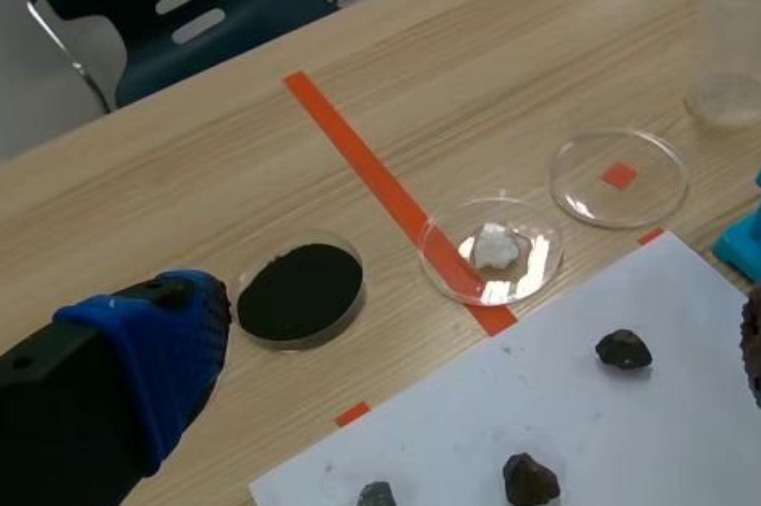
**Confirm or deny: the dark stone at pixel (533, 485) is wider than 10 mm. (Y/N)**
Y

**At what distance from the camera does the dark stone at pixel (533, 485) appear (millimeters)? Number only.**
306

